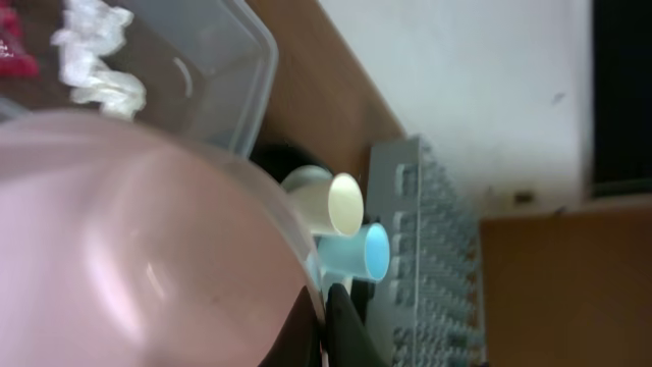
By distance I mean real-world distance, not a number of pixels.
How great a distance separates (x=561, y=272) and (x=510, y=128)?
0.527 meters

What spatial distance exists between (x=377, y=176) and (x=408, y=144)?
8.7cm

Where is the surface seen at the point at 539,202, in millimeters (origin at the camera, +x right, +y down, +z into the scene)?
(674, 57, 1041)

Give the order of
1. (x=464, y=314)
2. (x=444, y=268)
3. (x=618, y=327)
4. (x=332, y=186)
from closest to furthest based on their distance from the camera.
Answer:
(x=332, y=186), (x=444, y=268), (x=464, y=314), (x=618, y=327)

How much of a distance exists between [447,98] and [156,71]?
609mm

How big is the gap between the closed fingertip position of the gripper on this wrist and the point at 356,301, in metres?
0.475

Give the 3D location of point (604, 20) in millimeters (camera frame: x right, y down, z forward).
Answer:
(455, -268, 537)

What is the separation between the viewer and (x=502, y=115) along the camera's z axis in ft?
2.477

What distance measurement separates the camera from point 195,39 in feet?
1.073

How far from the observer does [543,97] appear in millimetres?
688

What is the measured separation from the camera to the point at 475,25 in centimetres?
57.9

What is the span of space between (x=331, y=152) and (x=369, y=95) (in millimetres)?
220

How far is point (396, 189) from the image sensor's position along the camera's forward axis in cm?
61.3

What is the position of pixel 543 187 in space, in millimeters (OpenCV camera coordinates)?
(639, 8, 968)

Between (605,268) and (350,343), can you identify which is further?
(605,268)

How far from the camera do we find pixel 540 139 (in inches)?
31.47

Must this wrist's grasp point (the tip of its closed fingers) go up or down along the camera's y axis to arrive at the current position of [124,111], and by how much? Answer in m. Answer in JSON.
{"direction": "up", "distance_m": 0.093}

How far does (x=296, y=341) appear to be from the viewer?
2.48 inches

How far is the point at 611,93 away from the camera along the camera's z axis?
654 mm

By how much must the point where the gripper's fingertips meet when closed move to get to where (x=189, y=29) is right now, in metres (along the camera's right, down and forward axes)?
(-0.131, -0.183, 0.221)

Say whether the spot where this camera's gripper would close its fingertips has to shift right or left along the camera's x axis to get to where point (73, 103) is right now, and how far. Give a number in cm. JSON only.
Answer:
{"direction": "left", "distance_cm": 20.0}

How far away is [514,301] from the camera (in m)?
1.017

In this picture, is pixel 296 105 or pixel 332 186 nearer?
pixel 332 186

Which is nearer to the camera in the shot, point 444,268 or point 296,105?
point 296,105

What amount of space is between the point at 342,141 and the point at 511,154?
20.95 inches

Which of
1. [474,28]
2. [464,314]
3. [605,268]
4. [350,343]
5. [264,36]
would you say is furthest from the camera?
[605,268]

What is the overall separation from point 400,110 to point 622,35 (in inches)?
16.18
